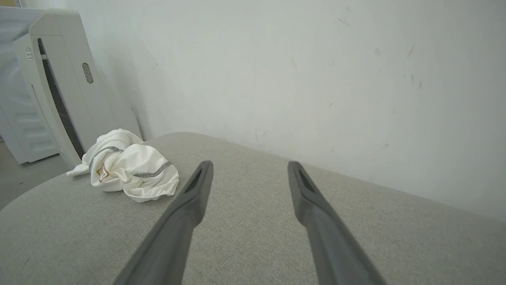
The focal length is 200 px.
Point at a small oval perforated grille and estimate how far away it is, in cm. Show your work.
Location: (85, 64)
Edges: (84, 63), (91, 83)
Span in pixels = √((91 - 84)² + (83 - 63)²) = 21 px
True span ≈ 8.8 cm
Depth = focal length · true span / span in pixels = 200 · 8.8 / 21 = 83.8 cm
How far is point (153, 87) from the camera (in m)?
0.956
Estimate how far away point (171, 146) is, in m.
0.532
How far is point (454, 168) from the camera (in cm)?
41.8
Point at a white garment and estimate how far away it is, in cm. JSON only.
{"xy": [127, 166], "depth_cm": 34.6}
